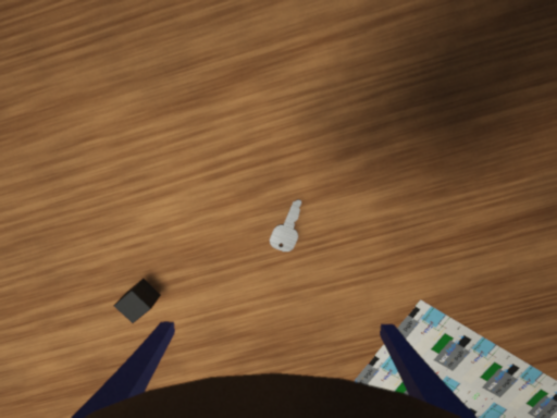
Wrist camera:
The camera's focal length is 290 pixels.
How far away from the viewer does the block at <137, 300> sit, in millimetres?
216

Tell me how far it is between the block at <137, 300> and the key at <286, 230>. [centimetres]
12.3

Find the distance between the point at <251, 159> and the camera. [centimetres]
21.2

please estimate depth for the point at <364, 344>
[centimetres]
25.2

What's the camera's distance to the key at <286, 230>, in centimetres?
22.2

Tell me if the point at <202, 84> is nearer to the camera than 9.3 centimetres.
No.

